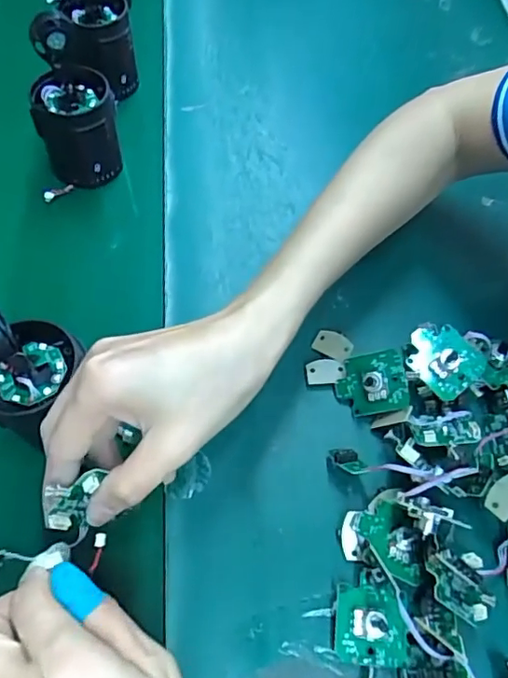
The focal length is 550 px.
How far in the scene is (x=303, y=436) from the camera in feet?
1.093

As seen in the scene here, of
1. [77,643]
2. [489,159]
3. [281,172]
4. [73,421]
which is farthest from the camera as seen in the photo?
[281,172]

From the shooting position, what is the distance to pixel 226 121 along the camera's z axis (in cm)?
46.1

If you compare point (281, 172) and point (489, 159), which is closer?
point (489, 159)

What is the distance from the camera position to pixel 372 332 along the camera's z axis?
36.8cm

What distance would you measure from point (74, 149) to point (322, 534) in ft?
1.022

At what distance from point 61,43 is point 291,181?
18.4 centimetres

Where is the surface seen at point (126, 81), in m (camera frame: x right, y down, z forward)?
(-0.108, -0.218, 0.468)

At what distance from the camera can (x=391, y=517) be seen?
0.299 m

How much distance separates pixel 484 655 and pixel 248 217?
310 millimetres

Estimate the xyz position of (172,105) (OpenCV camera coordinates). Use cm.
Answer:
(-6.7, -19.3, 45.6)

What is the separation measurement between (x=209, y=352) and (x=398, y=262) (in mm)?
203

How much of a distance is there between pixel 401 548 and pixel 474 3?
0.552 metres

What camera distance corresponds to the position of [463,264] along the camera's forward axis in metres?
0.403

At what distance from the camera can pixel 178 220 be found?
0.403 m

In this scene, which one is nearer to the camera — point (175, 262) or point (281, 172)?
point (175, 262)

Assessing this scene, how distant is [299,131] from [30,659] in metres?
0.410

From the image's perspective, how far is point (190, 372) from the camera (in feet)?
0.802

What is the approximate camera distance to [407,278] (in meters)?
0.392

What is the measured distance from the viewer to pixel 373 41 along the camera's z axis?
54.2 cm

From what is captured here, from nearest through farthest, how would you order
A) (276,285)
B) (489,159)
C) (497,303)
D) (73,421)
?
(73,421), (276,285), (489,159), (497,303)

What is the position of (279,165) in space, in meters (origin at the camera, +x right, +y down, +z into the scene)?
(0.020, -0.139, 0.442)

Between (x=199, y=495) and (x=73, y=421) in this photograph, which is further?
(x=199, y=495)
